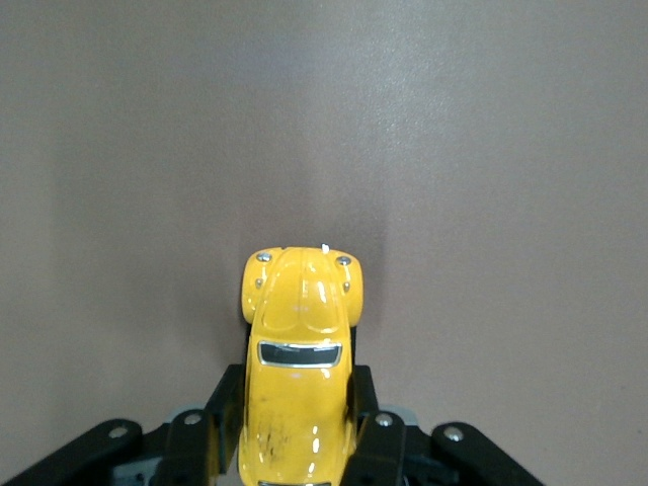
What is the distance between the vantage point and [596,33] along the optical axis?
0.173 m

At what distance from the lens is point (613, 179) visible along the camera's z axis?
175 millimetres

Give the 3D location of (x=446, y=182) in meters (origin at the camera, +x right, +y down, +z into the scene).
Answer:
(0.051, -0.027, 0.168)

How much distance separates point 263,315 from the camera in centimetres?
13.8

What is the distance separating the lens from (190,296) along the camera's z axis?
159 millimetres

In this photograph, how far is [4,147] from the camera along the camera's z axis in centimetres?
15.1

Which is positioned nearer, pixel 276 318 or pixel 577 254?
pixel 276 318

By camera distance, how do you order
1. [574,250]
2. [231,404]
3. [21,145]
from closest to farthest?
[231,404] < [21,145] < [574,250]

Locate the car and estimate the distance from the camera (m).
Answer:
(298, 375), 0.130 m

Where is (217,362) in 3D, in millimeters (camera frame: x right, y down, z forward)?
(-45, 49, 161)

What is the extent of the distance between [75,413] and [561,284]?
213 millimetres

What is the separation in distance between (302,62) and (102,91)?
0.080 m

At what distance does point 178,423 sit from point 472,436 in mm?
83

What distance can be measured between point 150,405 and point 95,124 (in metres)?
0.115

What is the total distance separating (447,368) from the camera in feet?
0.558

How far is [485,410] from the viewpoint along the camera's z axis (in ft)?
0.566

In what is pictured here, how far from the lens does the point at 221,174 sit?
0.523 ft

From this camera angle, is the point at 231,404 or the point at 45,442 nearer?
the point at 231,404
